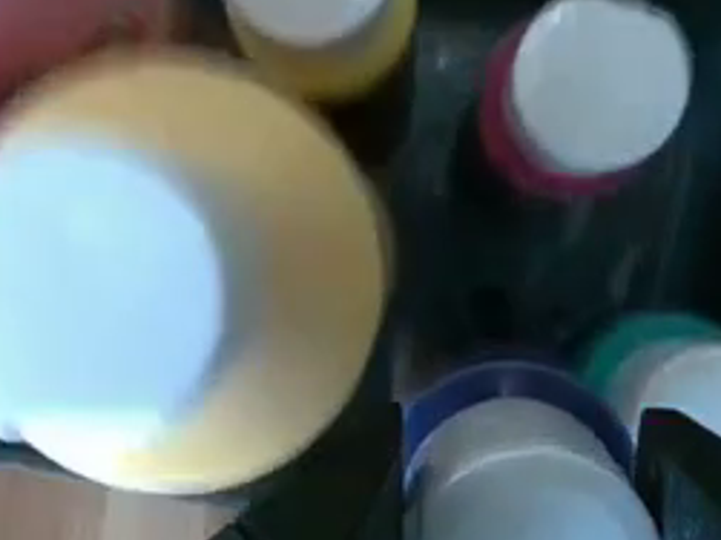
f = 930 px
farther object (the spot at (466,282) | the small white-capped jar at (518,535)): The spot at (466,282).
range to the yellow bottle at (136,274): 80mm.
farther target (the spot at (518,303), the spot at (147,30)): The spot at (518,303).
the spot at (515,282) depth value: 230mm.
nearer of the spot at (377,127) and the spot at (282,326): The spot at (282,326).
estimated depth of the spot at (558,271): 229mm.
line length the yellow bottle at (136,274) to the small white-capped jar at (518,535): 44mm.
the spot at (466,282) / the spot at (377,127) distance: 56mm.
